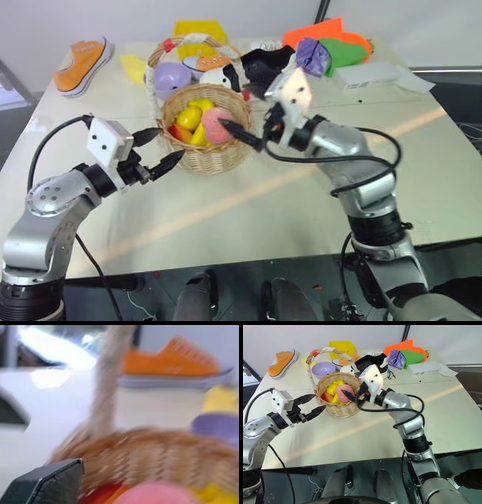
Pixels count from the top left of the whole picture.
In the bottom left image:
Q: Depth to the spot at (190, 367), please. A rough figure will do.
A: 70 cm
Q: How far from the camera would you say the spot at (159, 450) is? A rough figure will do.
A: 28 cm
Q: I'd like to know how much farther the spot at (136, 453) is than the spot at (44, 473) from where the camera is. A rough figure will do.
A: 20 cm
